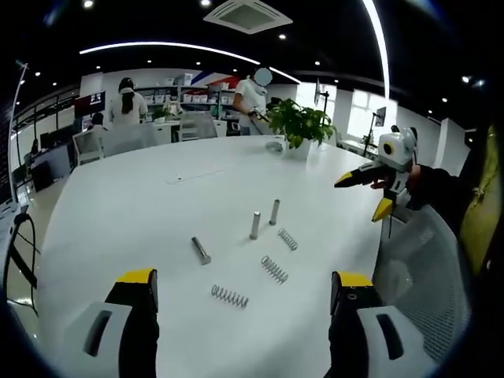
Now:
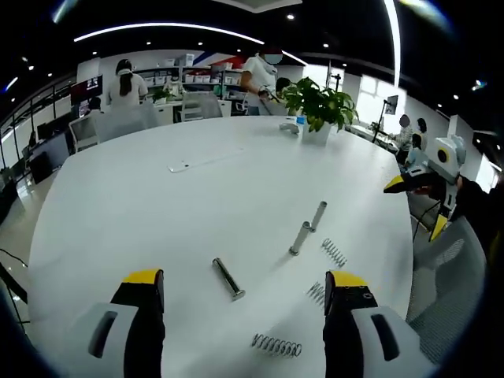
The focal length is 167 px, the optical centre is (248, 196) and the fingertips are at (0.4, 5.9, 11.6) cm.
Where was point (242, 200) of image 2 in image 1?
[221, 203]
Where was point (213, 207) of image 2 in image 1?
[198, 208]
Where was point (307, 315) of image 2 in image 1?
[258, 279]
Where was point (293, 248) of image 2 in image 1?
[252, 235]
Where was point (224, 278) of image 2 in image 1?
[198, 250]
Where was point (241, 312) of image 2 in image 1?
[207, 271]
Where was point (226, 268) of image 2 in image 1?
[201, 245]
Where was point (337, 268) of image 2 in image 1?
[290, 252]
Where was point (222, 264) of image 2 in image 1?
[198, 241]
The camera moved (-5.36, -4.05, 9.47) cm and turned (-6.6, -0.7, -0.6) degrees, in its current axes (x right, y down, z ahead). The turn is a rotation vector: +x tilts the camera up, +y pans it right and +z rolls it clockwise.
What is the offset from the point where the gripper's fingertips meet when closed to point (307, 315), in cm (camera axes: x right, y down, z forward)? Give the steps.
Same point in image 1: (258, 279)
Lens distortion: too large to triangulate
Depth by eye ≈ 15.4 cm
Right of the camera ≈ 7.2 cm
Down from the camera ≈ 14.3 cm
From the fingertips = (right, down, depth) − fingertips = (7.2, 14.3, 15.4) − (0.4, 5.9, 11.6) = (6.8, 8.4, 3.8) cm
Would closing now pinch that exact spot? no
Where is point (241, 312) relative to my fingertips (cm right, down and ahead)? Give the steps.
Same point in image 1: (207, 271)
Lens distortion: too large to triangulate
Depth by eye ≈ 15.6 cm
Right of the camera ≈ -0.8 cm
Down from the camera ≈ 13.1 cm
From the fingertips = (right, down, depth) − fingertips = (-0.8, 13.1, 15.6) − (0.4, 5.9, 11.6) = (-1.2, 7.2, 4.0) cm
Would closing now pinch that exact spot? no
